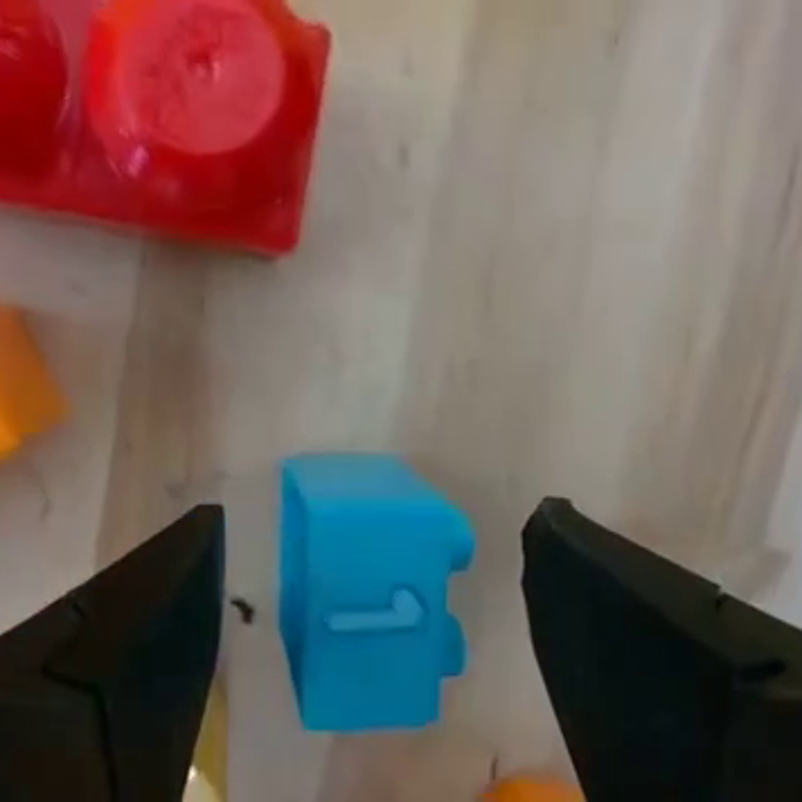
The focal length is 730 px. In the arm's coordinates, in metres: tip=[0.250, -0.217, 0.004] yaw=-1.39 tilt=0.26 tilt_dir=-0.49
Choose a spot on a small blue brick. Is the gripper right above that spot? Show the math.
Small blue brick: pixel (377, 541)
Spot straight below the gripper: (373, 531)
Error right in the picture ≈ -0.002 m
Error up in the picture ≈ 0.003 m
Picture right, in the arm's axes = (cos(yaw), sin(yaw)) = (cos(-1.39), sin(-1.39)) = (0.180, -0.984)
Picture up, in the arm's axes = (-sin(yaw), cos(yaw)) = (0.984, 0.180)
Move = error right × picture right + error up × picture up = -0.002 × (0.180, -0.984) + 0.003 × (0.984, 0.180) = (0.003, 0.003) m
New position = tip + move = (0.250, -0.217) + (0.003, 0.003) = (0.253, -0.214) m
Distance to move = √(0.003² + 0.003²) = 0.004 m
Lined up (within 0.02 m)? 0.004 < 0.02, so yes
